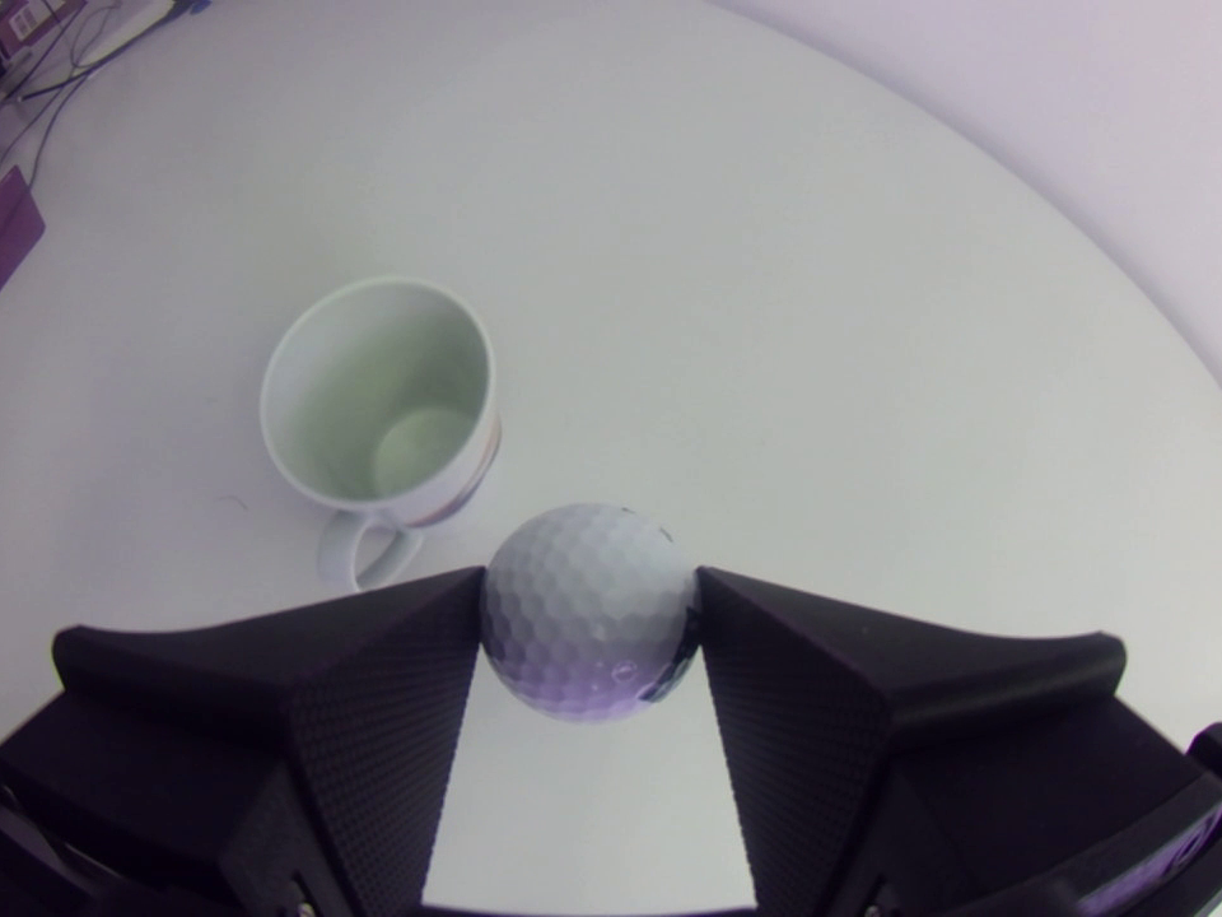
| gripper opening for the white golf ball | 0.049 meters |
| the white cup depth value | 0.248 meters |
